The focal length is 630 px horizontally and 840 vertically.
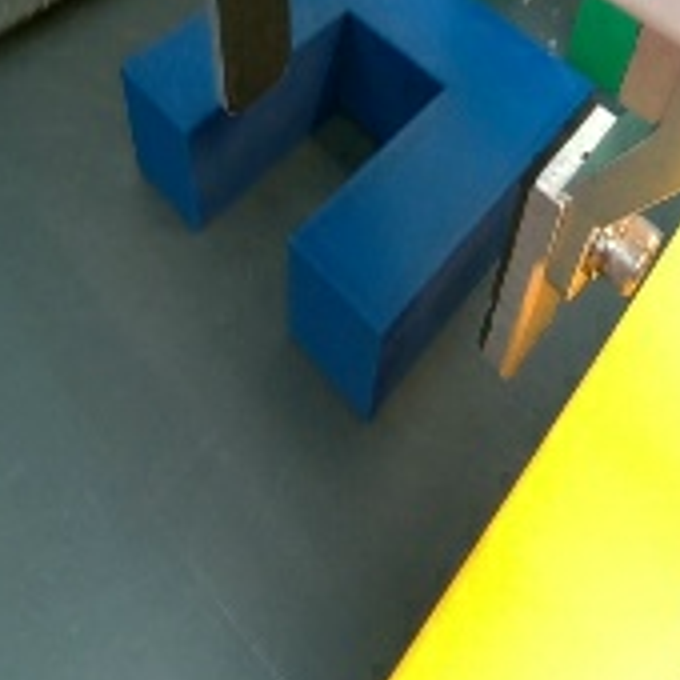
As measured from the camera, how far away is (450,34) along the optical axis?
192 mm

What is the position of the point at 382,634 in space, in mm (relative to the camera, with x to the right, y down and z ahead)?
(9, 50, 142)

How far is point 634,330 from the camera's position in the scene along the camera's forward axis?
13.8cm

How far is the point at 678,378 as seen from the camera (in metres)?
0.133

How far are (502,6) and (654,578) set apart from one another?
0.645 feet

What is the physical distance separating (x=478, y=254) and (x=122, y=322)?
0.100 meters

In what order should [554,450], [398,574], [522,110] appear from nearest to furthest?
[554,450]
[398,574]
[522,110]

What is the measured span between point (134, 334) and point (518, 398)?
0.349ft

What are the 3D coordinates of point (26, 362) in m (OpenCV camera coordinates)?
(-0.084, 0.004, 0.166)

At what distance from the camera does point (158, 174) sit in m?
0.191

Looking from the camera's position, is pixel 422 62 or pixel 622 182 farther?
pixel 422 62

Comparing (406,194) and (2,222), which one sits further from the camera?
(2,222)

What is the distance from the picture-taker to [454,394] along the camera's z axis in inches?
6.75

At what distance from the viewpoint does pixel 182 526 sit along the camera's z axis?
0.491 ft

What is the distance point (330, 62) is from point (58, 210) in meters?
0.093

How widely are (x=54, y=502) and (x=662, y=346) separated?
0.142m

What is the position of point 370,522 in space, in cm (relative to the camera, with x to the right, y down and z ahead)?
(0.7, 3.3, 15.4)

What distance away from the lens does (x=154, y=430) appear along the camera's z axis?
0.525 feet

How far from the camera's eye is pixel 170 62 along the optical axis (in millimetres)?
178

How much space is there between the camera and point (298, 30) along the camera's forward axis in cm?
18.9

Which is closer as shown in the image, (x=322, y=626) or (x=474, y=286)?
(x=322, y=626)

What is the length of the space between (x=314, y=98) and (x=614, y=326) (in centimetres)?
10.7

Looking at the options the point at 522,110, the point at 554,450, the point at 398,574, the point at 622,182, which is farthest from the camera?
the point at 522,110
